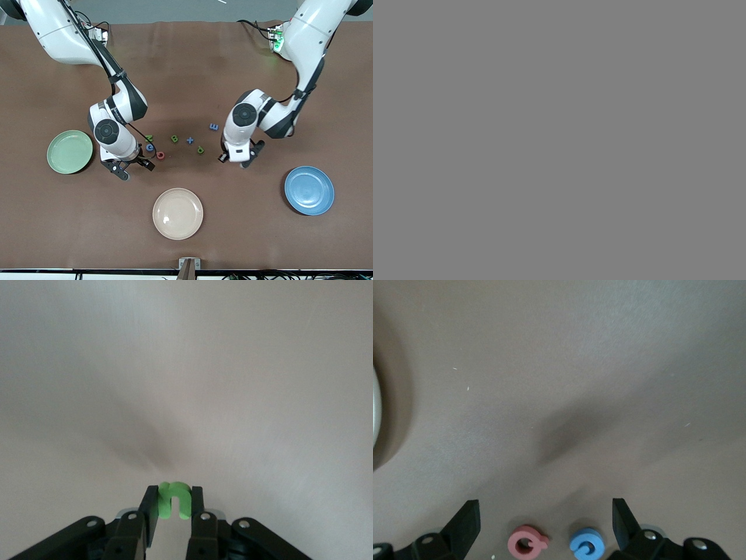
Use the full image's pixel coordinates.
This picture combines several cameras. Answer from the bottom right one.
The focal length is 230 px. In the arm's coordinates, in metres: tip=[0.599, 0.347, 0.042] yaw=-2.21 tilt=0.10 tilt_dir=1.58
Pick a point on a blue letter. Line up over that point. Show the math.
Blue letter: pixel (587, 544)
Spot straight below the gripper: (552, 476)
Offset right in the image ~ 0.033 m
Offset up in the image ~ -0.068 m
Image right, in the arm's axes = (cos(yaw), sin(yaw)) = (cos(-2.21), sin(-2.21)) = (-0.597, -0.803)
Image up, in the arm's axes = (-sin(yaw), cos(yaw)) = (0.803, -0.597)
Move = offset right * image right + offset up * image up = 0.033 * (-0.597, -0.803) + (-0.068) * (0.803, -0.597) = (-0.074, 0.014) m
Goal = tip + move = (0.599, 0.347) + (-0.074, 0.014) = (0.525, 0.361) m
Length of the move = sqrt((-0.074)**2 + 0.014**2) = 0.075 m
Lined up already (within 0.02 m)? 0.075 >= 0.02, so no
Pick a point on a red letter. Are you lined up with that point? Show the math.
Red letter: pixel (527, 543)
Spot straight below the gripper: (552, 476)
Offset right in the image ~ -0.026 m
Offset up in the image ~ -0.072 m
Image right, in the arm's axes = (cos(yaw), sin(yaw)) = (cos(-2.21), sin(-2.21)) = (-0.597, -0.803)
Image up, in the arm's axes = (-sin(yaw), cos(yaw)) = (0.803, -0.597)
Move = offset right * image right + offset up * image up = -0.026 * (-0.597, -0.803) + (-0.072) * (0.803, -0.597) = (-0.042, 0.064) m
Goal = tip + move = (0.599, 0.347) + (-0.042, 0.064) = (0.557, 0.411) m
Length of the move = sqrt((-0.042)**2 + 0.064**2) = 0.077 m
Lined up (within 0.02 m)? 0.077 >= 0.02, so no
